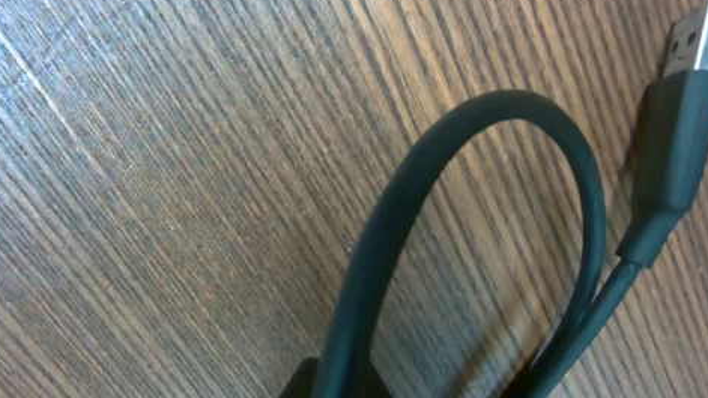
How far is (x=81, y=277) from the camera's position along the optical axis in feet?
0.324

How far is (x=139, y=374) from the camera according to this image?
105mm

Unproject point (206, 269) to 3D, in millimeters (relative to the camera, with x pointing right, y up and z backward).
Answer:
(-31, -15, -102)

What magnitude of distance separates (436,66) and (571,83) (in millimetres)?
29

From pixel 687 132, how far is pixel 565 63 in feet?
0.085

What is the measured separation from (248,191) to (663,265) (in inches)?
3.79

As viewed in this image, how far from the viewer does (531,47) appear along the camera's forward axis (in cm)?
9.9

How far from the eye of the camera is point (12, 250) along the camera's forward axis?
96 mm

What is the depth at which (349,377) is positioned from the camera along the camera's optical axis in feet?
0.199

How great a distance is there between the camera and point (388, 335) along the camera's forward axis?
110 millimetres

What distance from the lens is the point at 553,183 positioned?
0.106 metres

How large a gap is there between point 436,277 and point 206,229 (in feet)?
0.166

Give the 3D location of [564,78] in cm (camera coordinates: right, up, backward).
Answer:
(4.3, 2.5, -10.1)

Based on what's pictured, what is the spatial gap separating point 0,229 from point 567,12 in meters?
0.121

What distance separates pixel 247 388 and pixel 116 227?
0.151ft

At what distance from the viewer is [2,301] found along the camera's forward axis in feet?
0.322

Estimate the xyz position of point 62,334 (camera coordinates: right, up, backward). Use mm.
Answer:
(-62, -29, -101)

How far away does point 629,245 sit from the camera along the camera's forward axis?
0.330ft
